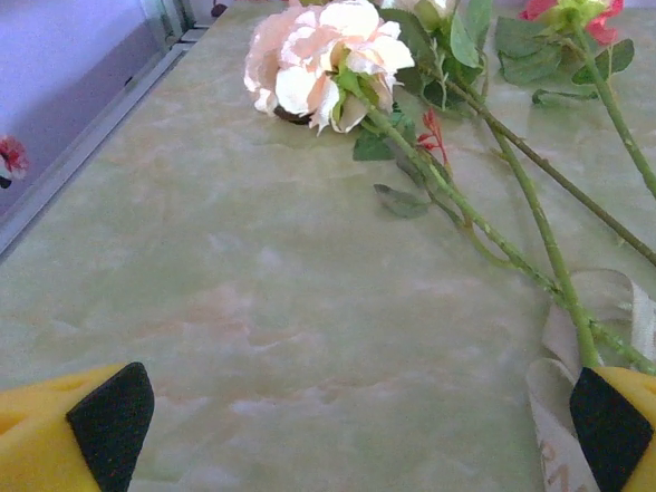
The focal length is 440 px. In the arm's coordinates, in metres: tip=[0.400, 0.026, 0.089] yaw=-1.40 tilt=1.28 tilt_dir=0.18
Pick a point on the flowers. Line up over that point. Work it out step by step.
Flowers: at (335, 57)
Where the gripper would land: (369, 464)
Gap right in the image ≈ -0.015 m
Gap up in the image ≈ 0.177 m
Image right, in the arm's axes = (cos(yaw), sin(yaw)) = (cos(-1.40), sin(-1.40)) = (0.170, -0.985)
Image up, in the arm's axes = (-sin(yaw), cos(yaw)) = (0.985, 0.170)
Move = gap right × image right + gap up × image up = -0.015 × (0.170, -0.985) + 0.177 × (0.985, 0.170) = (0.172, 0.045) m
New position = tip + move = (0.400, 0.026) + (0.172, 0.045) = (0.572, 0.071) m
Distance to move = √(0.172² + 0.045²) = 0.178 m
Lined up before moving (within 0.02 m)? 0.178 ≥ 0.02, so no
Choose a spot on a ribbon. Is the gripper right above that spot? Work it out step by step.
Ribbon: at (630, 319)
Where the gripper would land: (369, 464)
Gap right in the image ≈ 0.109 m
Gap up in the image ≈ 0.053 m
Image right, in the arm's axes = (cos(yaw), sin(yaw)) = (cos(-1.40), sin(-1.40)) = (0.170, -0.985)
Image up, in the arm's axes = (-sin(yaw), cos(yaw)) = (0.985, 0.170)
Move = gap right × image right + gap up × image up = 0.109 × (0.170, -0.985) + 0.053 × (0.985, 0.170) = (0.071, -0.098) m
New position = tip + move = (0.400, 0.026) + (0.071, -0.098) = (0.471, -0.072) m
Distance to move = √(0.071² + (-0.098)²) = 0.121 m
Lined up (within 0.02 m)? 0.121 ≥ 0.02, so no
